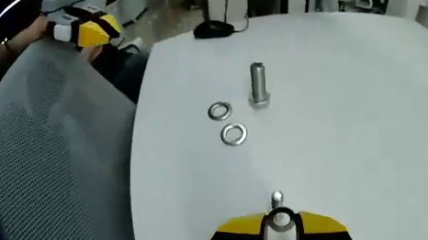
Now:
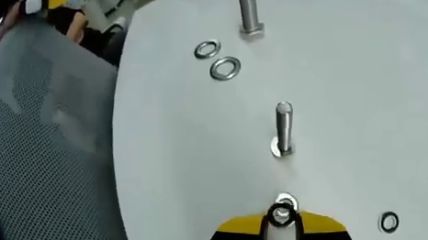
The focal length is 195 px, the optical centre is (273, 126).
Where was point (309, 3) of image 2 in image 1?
[314, 70]
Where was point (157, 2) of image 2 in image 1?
[176, 40]
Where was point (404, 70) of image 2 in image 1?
[389, 144]
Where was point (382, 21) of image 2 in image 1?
[378, 91]
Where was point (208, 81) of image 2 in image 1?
[218, 143]
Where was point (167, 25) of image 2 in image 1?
[184, 72]
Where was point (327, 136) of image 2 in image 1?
[310, 204]
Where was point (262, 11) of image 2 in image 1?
[270, 78]
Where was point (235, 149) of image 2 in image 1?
[236, 207]
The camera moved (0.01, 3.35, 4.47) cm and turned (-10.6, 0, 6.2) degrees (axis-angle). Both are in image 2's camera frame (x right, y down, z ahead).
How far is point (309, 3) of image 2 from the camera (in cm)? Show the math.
Same point in image 1: (314, 70)
Lens distortion: too large to triangulate
Estimated depth: about 27.3 cm
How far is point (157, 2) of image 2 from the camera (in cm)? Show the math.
Same point in image 1: (176, 40)
Lens distortion: too large to triangulate
Estimated depth: about 35.1 cm
